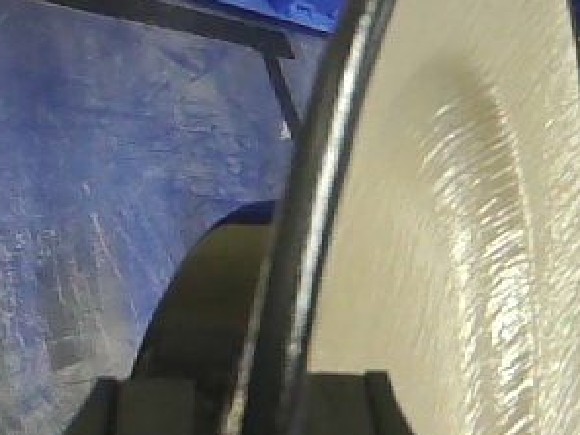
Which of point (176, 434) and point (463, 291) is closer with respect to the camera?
point (176, 434)

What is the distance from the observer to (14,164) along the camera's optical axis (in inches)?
13.84

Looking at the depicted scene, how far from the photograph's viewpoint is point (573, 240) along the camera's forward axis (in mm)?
239

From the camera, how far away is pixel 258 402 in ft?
0.28

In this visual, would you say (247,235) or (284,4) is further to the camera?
(284,4)

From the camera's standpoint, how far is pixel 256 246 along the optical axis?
0.17 metres

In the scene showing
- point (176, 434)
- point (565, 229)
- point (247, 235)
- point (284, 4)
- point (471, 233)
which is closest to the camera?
point (176, 434)

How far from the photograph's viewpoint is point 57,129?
0.38m

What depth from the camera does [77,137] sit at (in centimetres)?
38.6

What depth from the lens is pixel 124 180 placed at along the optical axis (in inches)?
15.78

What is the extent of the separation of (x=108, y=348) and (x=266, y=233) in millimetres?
193

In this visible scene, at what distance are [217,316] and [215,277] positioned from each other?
0.01m

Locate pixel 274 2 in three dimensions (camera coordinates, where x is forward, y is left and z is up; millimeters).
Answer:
(544, 9, 122)

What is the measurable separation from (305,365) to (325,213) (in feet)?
0.05

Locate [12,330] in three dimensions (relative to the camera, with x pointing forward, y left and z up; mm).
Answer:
(322, 94, -38)

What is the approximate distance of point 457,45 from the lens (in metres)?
0.17

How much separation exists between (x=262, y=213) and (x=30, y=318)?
0.528 ft

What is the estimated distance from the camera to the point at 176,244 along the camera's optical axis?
0.41 meters

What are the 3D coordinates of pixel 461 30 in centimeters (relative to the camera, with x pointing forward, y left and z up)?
(17.3, -3.0, 3.3)

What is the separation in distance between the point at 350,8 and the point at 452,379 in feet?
0.40

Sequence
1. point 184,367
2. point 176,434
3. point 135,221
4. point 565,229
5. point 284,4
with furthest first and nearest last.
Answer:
point 284,4 → point 135,221 → point 565,229 → point 184,367 → point 176,434

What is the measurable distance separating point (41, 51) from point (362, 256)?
0.26 meters
